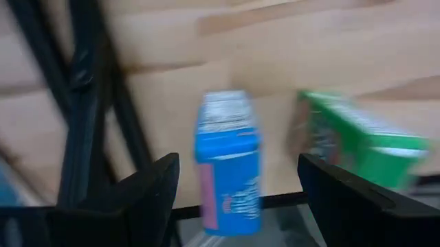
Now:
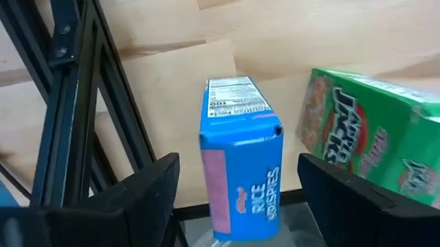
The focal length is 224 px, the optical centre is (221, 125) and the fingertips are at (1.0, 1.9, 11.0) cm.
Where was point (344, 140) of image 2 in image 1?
[322, 156]
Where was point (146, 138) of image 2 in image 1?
[146, 145]
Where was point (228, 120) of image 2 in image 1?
[218, 135]
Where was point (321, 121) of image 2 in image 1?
[303, 138]
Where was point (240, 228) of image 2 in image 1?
[226, 225]
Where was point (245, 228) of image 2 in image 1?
[230, 226]
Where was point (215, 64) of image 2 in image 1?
[212, 81]
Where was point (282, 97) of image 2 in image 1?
[271, 112]
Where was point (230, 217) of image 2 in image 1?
[218, 217]
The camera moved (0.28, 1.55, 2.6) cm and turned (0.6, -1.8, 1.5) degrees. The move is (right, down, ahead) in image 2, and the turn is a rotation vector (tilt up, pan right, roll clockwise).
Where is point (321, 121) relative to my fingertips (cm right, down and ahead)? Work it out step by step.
Same point in image 1: (303, 138)
Lens distortion: small
Corrected for the turn = (303, 138) rotated by (-0.6, 1.8, -1.5) degrees = (311, 138)
Parallax in y = 138 - 121 = 17 px
Pixels from centre = 138 - 125 = 13 px
Depth = (focal length * move down - pixels from centre * move ahead) / parallax = (224 * 1.55 - 13 * 2.6) / 17 = (347.2 - 33.8) / 17 = 313.4 / 17 = 18.4 cm
Right of the camera = (x - centre x) * depth / focal length = (321 - 221) * 18.4 / 224 = 8.2 cm
Down from the camera = (y - centre y) * depth / focal length = (121 - 125) * 18.4 / 224 = -0.3 cm
Offset = (right, down, depth) - fingertips = (8.2, -0.3, 18.4) - (1.0, 1.9, 11.0) = (7.2, -2.2, 7.4) cm
Between the fingers? no
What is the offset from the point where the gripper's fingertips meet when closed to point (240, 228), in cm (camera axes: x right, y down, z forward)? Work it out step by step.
Same point in image 1: (226, 225)
Lens distortion: small
Corrected for the turn = (226, 225) rotated by (-0.6, 1.8, -1.5) degrees = (236, 228)
Parallax in x = 236 - 240 = -4 px, too small to triangulate
Depth ≈ 13.2 cm
Right of the camera = (x - centre x) * depth / focal length = (240 - 221) * 13.2 / 224 = 1.1 cm
Down from the camera = (y - centre y) * depth / focal length = (228 - 125) * 13.2 / 224 = 6.1 cm
Offset = (right, down, depth) - fingertips = (1.1, 6.1, 13.2) - (1.0, 1.9, 11.0) = (0.1, 4.2, 2.2) cm
Between the fingers? no
